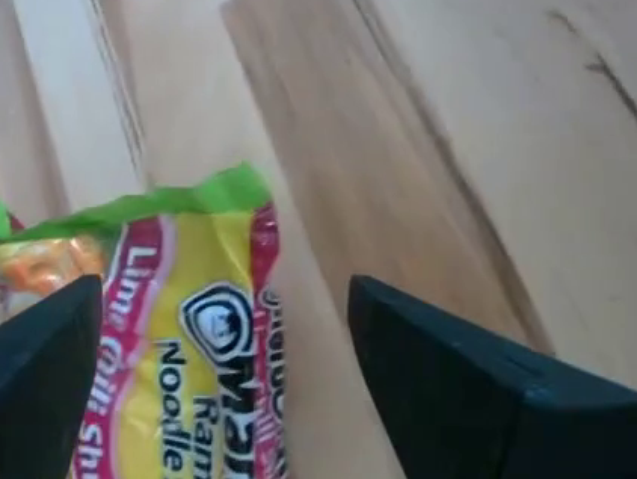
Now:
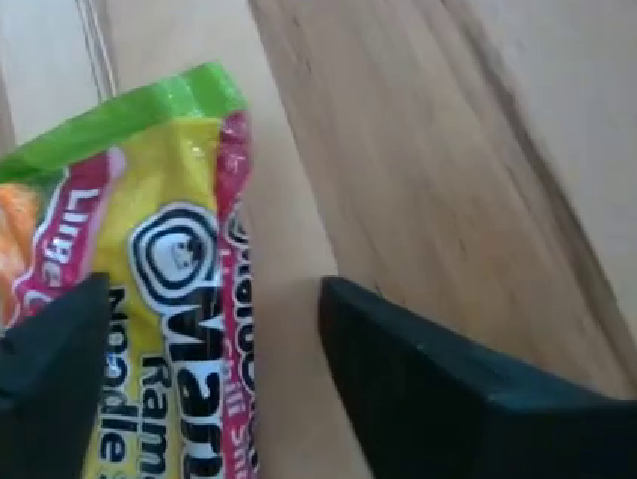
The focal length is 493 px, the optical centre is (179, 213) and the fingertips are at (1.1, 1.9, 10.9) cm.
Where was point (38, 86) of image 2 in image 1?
[79, 138]
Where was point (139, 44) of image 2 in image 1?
[160, 105]
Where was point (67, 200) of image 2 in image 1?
[127, 256]
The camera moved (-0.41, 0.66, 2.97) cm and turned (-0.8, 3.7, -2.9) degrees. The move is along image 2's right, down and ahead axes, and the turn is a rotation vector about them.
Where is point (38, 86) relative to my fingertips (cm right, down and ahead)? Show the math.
In image 1: (79, 138)
Lens distortion: small
Without the rotation = (79, 138) rotated by (0.8, -3.7, 2.9) degrees = (49, 124)
Parallax in y = 124 - 86 = 38 px
Pixels from centre = 124 - 213 = -89 px
Depth = (focal length * move down - pixels from centre * move ahead) / parallax = (493 * 0.66 - (-89) * 2.97) / 38 = (325.38 - (-264.33)) / 38 = 589.71 / 38 = 15.5 cm
Right of the camera = (x - centre x) * depth / focal length = (38 - 179) * 15.5 / 493 = -4.4 cm
Down from the camera = (y - centre y) * depth / focal length = (86 - 213) * 15.5 / 493 = -4.0 cm
Offset = (right, down, depth) - fingertips = (-4.4, -4.0, 15.5) - (1.1, 1.9, 10.9) = (-5.5, -5.9, 4.6) cm
Would the fingertips close on that exact spot? no
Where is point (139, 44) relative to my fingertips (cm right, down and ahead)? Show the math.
In image 1: (160, 105)
Lens distortion: small
Without the rotation = (160, 105) rotated by (0.8, -3.7, 2.9) degrees = (134, 96)
Parallax in y = 96 - 44 = 52 px
Pixels from centre = 96 - 213 = -117 px
Depth = (focal length * move down - pixels from centre * move ahead) / parallax = (493 * 0.66 - (-117) * 2.97) / 52 = (325.38 - (-347.49)) / 52 = 672.87 / 52 = 12.9 cm
Right of the camera = (x - centre x) * depth / focal length = (139 - 179) * 12.9 / 493 = -1.0 cm
Down from the camera = (y - centre y) * depth / focal length = (44 - 213) * 12.9 / 493 = -4.4 cm
Offset = (right, down, depth) - fingertips = (-1.0, -4.4, 12.9) - (1.1, 1.9, 10.9) = (-2.1, -6.3, 2.0) cm
Would the fingertips close on that exact spot? no
